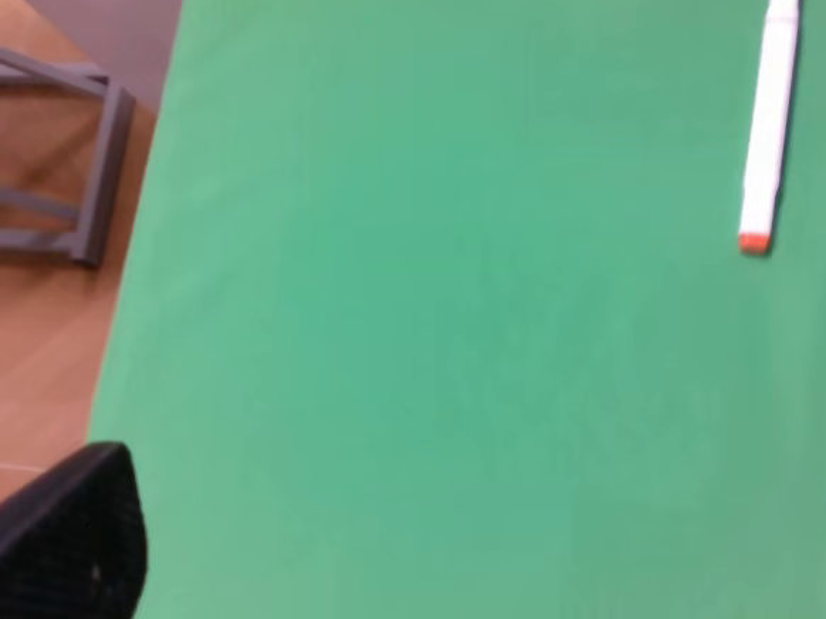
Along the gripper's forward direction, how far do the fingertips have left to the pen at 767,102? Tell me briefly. 0.315 meters in the pointing direction.
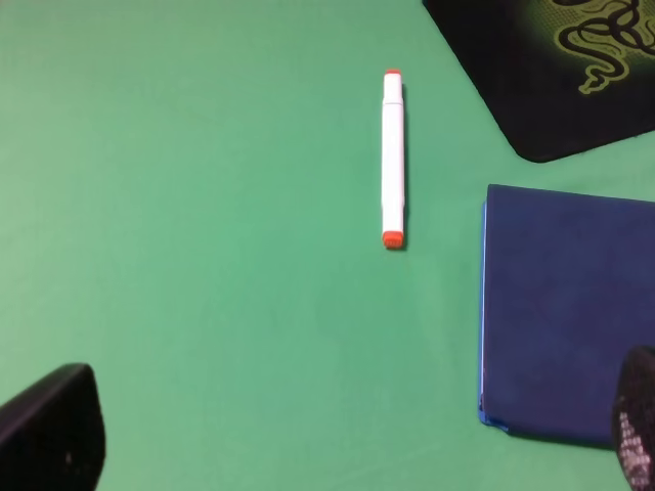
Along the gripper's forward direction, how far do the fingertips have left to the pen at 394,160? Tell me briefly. 0.317 meters in the pointing direction.
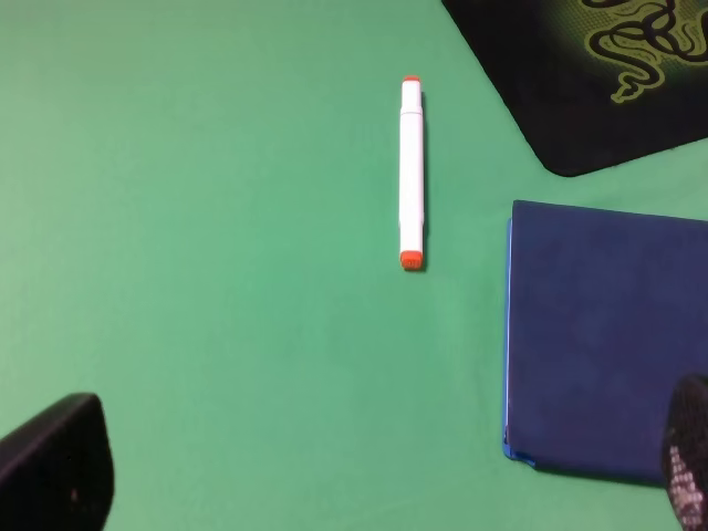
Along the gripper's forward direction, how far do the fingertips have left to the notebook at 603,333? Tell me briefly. 0.226 meters in the pointing direction.
